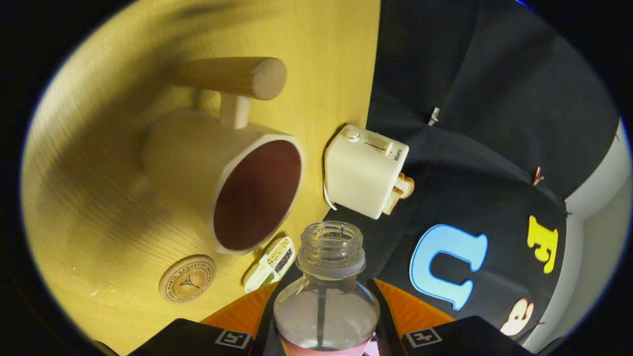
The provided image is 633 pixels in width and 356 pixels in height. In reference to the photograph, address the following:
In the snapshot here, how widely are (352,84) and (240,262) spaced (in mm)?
468

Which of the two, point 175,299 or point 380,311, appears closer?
point 380,311

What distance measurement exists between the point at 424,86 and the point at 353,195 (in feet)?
2.554

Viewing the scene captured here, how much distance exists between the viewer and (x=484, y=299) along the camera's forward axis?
1.429ft

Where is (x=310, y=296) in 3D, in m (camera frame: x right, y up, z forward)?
(-0.004, -0.068, 0.090)

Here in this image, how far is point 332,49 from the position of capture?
286mm

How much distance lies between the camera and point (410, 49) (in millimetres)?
736

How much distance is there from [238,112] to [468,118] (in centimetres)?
108.6

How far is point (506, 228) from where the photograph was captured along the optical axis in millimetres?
589

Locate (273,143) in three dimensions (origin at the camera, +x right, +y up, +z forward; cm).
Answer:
(-2.1, 1.9, 9.9)

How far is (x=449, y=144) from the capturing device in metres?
0.870

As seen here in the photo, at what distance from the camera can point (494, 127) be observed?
726 millimetres

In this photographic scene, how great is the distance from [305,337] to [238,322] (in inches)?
1.40

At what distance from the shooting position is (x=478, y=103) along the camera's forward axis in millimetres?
713

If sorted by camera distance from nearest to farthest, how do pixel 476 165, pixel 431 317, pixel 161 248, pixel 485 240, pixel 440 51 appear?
pixel 431 317 < pixel 161 248 < pixel 485 240 < pixel 440 51 < pixel 476 165

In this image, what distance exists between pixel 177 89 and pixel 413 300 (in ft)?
0.694

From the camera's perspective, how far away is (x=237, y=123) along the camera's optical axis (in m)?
0.082

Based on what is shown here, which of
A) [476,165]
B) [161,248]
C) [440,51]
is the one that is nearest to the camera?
[161,248]

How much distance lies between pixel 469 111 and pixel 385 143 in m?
0.744

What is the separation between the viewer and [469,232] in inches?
23.92

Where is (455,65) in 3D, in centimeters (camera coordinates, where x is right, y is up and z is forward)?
(61.4, 61.5, 66.8)

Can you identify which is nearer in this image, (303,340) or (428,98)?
(303,340)

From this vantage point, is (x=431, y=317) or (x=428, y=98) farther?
(x=428, y=98)
